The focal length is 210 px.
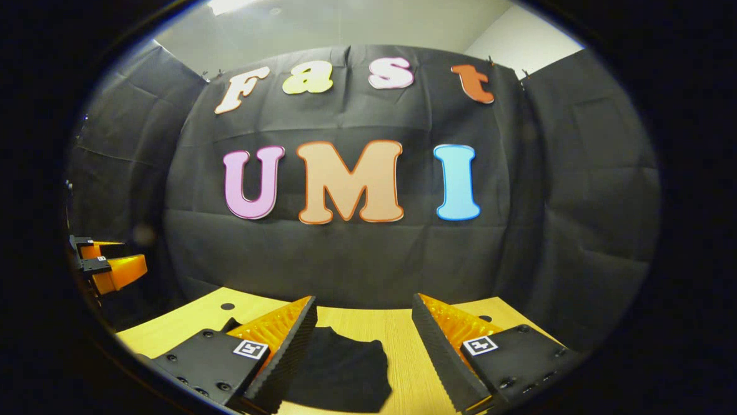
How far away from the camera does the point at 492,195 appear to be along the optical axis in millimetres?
657

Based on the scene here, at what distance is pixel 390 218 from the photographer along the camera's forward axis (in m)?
0.663

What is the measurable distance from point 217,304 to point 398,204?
79.1 cm

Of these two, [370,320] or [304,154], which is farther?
[304,154]

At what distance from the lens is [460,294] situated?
64.0 centimetres

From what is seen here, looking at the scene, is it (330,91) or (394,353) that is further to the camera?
(330,91)

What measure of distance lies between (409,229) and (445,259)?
17.7 cm

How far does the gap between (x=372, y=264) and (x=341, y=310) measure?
224mm

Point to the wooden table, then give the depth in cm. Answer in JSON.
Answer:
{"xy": [400, 334], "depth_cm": 47.9}

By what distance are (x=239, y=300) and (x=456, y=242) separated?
84.5 centimetres

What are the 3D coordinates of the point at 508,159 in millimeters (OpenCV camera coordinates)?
(562, -232, 667)

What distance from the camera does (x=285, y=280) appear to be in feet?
2.183

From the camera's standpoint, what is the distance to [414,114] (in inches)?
26.95

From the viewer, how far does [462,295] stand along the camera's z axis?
0.640m

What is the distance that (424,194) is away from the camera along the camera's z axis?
2.180 feet

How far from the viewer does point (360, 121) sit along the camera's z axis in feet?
2.254

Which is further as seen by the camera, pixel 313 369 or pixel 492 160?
pixel 492 160

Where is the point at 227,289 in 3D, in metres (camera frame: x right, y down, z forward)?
(-0.618, 0.395, 0.669)
